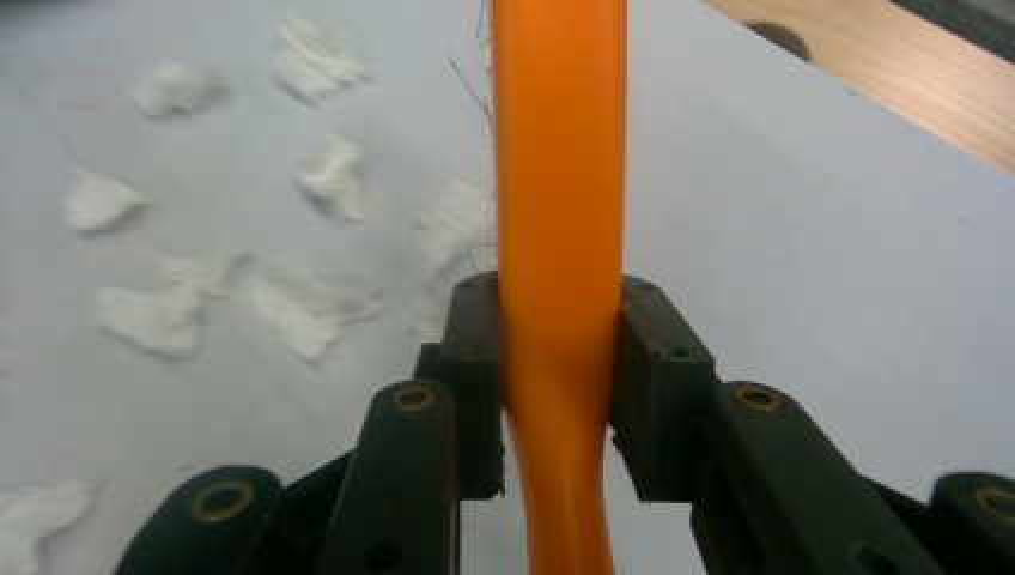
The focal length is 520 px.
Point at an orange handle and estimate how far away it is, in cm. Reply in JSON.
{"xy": [558, 37], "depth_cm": 7.9}
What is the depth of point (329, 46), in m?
0.273
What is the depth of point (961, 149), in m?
0.255
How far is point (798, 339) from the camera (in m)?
0.220
